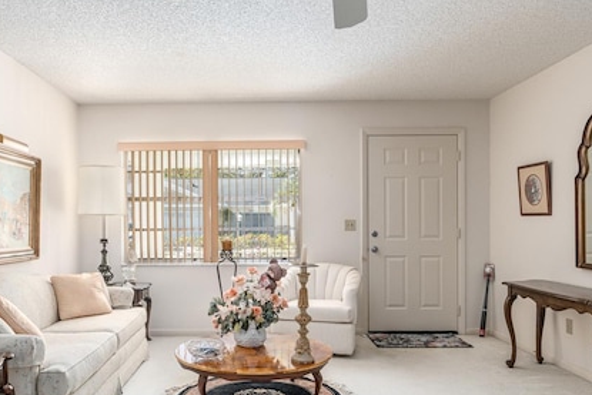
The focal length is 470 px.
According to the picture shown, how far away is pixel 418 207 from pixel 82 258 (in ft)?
11.9

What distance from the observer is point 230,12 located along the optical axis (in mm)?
2915

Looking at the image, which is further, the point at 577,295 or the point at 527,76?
the point at 527,76

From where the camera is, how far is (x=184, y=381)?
334 centimetres

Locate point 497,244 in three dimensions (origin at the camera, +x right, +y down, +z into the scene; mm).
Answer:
(2016, 497, 5094)

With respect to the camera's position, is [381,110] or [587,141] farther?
[381,110]

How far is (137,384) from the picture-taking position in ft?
10.6

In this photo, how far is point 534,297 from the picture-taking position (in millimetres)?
3739

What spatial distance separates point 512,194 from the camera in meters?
4.86

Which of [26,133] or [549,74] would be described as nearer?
[26,133]

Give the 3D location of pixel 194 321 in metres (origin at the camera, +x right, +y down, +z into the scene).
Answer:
(-1.08, 1.32, 4.82)

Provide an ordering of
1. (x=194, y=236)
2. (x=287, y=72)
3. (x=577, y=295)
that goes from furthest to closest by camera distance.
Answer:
(x=194, y=236) > (x=287, y=72) > (x=577, y=295)

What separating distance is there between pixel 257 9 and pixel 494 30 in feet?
5.40

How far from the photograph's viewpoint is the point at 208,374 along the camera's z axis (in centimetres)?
250

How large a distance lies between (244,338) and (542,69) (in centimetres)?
340

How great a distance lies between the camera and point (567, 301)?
3.37m

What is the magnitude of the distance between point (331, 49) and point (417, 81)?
1.27 m

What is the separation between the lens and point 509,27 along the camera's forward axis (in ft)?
11.3

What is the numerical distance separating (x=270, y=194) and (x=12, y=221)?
255 cm

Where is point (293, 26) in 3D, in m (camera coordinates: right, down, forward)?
(-0.04, -1.11, 3.18)

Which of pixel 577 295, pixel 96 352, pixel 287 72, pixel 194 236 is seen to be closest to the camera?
pixel 96 352

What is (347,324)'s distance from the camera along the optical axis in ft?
13.6

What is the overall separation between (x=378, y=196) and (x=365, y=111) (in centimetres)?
90
